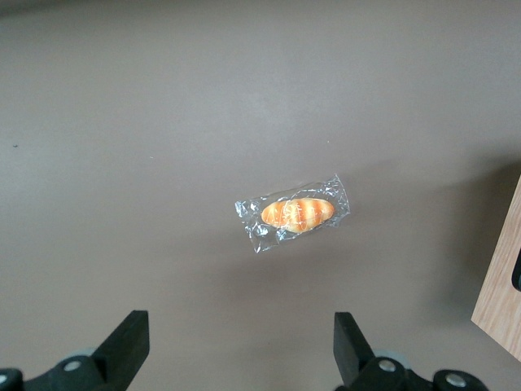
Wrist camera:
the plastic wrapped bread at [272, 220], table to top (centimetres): 3.8
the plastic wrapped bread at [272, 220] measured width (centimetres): 8.5
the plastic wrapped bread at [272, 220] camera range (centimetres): 57.4
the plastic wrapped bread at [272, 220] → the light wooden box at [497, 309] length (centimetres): 35.1
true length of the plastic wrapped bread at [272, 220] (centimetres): 19.9
